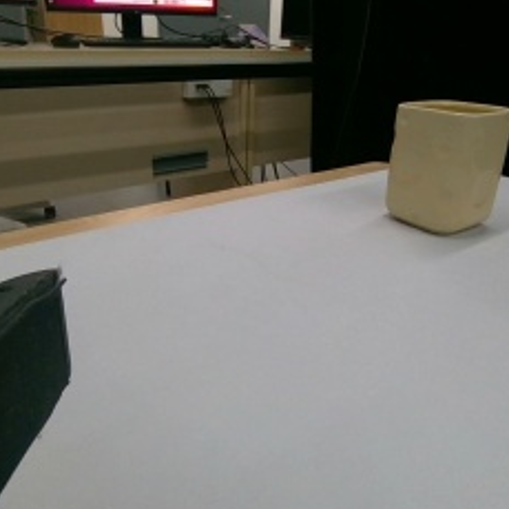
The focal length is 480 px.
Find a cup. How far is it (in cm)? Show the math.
Position in the image: (452, 133)
Edge pixels: (390, 159), (502, 174)
Apparent span = √((502 - 390)² + (174 - 159)²) = 113 px
Physical span ≈ 9.9 cm
Distance = focal length × physical span / apparent span = 480 × 9.9 / 113 = 42.1 cm
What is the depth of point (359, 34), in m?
1.36
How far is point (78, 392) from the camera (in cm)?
23.8
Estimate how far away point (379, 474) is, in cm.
19.6
